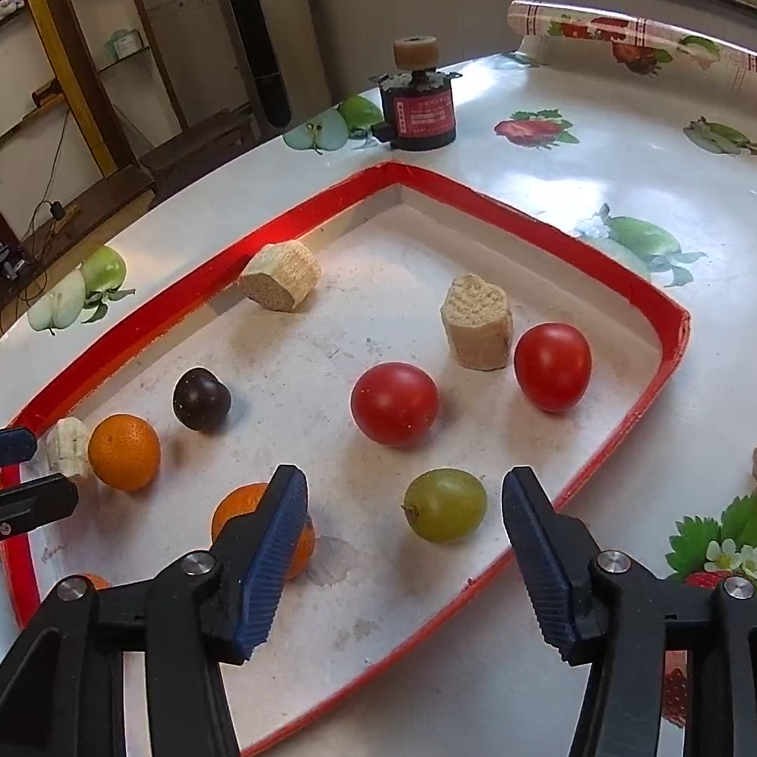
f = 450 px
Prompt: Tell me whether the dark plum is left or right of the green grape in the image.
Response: left

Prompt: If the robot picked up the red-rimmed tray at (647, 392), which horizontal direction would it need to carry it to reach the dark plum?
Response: left

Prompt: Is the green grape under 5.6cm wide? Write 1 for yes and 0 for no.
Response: 1

